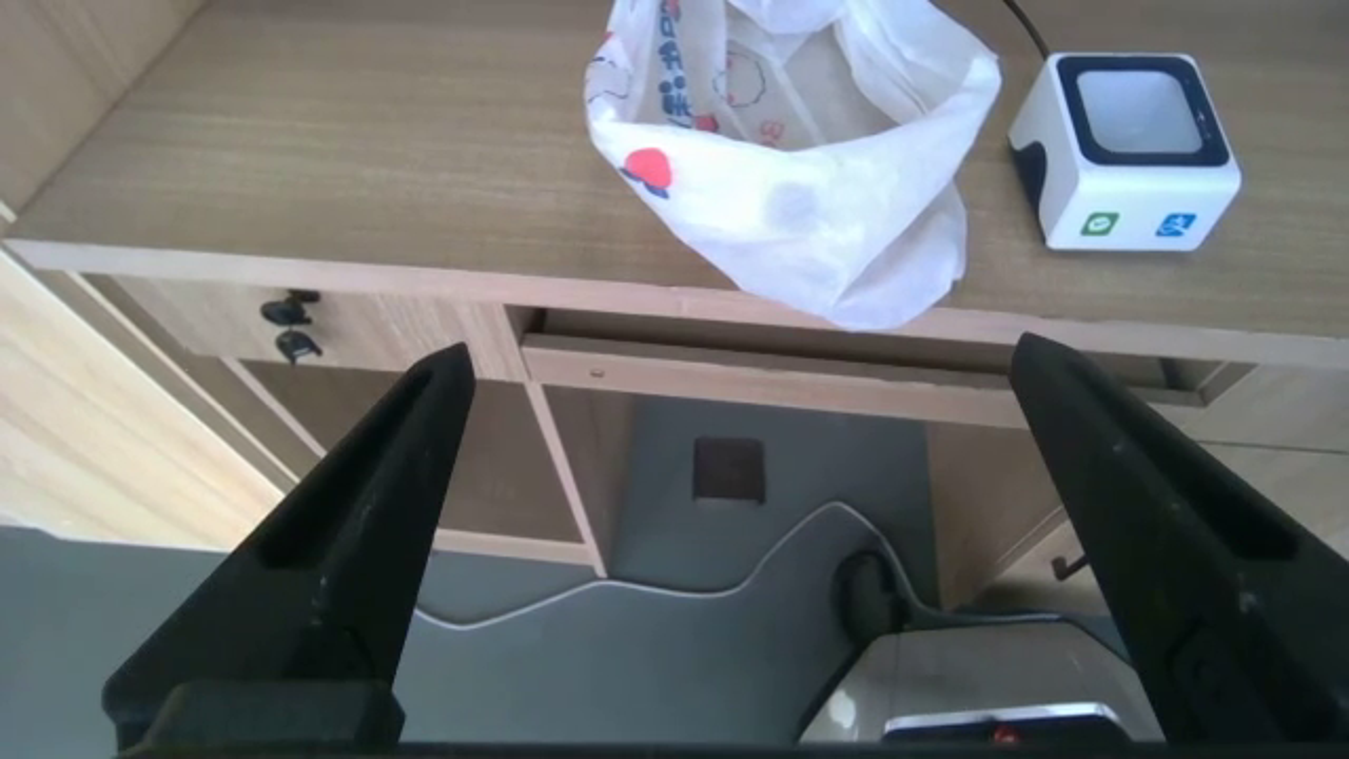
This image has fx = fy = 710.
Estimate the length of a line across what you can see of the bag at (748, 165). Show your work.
True size ~ 19.8 cm
Opposite edges: (610, 165), (960, 165)
Size in pixels = 960 - 610 = 350 px
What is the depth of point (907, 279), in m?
0.396
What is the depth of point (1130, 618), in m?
0.099
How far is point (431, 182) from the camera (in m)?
0.483
